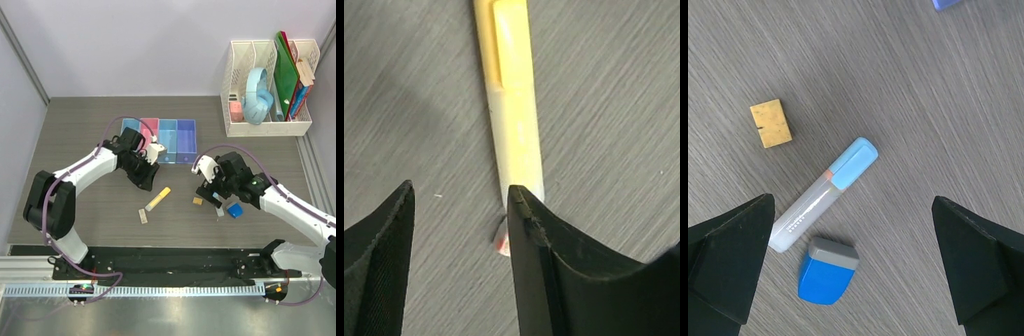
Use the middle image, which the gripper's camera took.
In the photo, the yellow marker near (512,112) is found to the right of the gripper.
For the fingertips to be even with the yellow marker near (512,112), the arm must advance 0.053 m.
